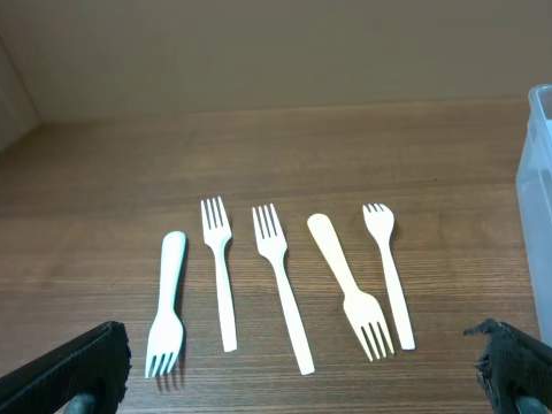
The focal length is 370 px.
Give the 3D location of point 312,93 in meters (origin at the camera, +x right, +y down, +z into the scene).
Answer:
(0.059, -0.181, 0.593)

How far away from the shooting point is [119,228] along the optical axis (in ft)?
1.348

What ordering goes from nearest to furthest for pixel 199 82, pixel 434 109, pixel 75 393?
pixel 75 393 → pixel 434 109 → pixel 199 82

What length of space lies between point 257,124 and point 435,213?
1.025 ft

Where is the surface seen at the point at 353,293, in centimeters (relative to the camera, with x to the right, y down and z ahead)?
(6.2, 6.9, 29.3)

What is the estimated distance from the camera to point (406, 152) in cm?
45.6

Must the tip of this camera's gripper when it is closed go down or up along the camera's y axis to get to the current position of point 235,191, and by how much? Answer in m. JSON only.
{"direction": "up", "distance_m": 0.052}

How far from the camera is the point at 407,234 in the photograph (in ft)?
1.123

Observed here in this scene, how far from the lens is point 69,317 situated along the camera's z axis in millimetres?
321

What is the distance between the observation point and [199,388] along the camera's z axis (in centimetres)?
25.5

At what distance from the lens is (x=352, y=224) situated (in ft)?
1.193

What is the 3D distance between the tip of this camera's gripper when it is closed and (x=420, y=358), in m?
0.189

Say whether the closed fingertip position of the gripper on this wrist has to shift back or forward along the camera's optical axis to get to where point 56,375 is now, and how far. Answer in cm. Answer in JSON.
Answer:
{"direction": "back", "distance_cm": 2.1}

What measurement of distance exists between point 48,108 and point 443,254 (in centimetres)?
68.0

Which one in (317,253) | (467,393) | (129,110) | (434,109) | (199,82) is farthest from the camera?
(129,110)

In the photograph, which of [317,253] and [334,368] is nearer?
[334,368]

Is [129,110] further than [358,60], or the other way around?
[129,110]

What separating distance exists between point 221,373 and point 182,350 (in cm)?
3.8

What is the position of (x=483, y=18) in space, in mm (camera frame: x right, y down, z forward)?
(286, -260, 488)

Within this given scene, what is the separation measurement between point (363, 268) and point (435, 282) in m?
0.059

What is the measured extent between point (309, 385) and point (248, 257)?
136mm

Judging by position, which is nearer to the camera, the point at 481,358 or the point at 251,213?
the point at 481,358

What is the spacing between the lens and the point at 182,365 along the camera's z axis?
0.890 feet

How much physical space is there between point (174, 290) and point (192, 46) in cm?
40.3

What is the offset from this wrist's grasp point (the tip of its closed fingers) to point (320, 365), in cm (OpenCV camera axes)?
(2.3, 7.5, 15.9)

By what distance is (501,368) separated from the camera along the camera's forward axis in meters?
0.083

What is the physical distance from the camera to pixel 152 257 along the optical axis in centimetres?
36.8
